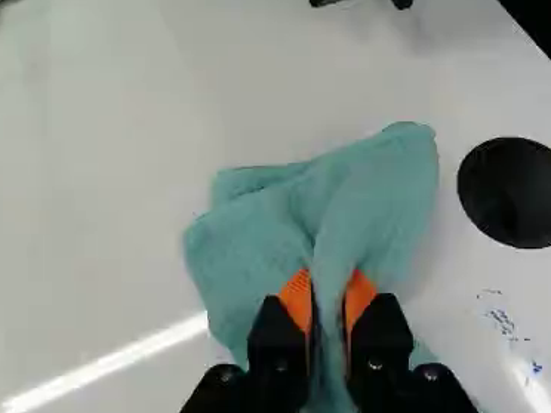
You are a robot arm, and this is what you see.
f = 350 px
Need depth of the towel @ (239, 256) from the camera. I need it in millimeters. 210 mm
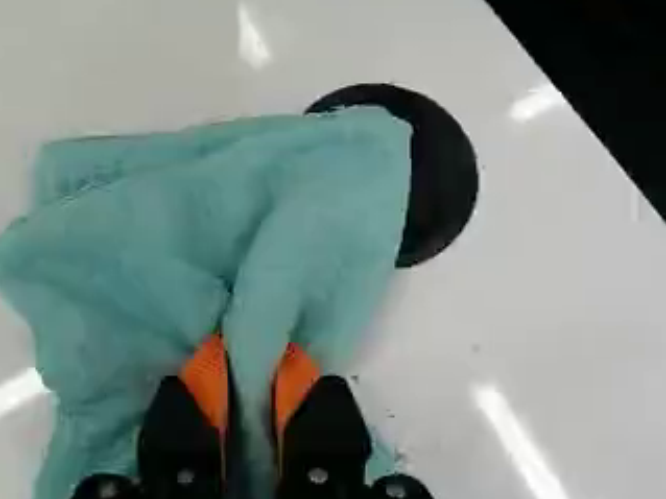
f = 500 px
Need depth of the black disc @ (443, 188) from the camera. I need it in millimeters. 234 mm
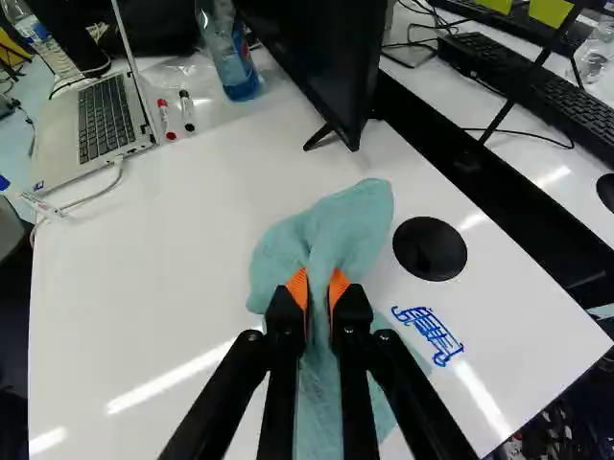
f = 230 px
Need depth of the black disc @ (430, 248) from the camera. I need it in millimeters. 284 mm
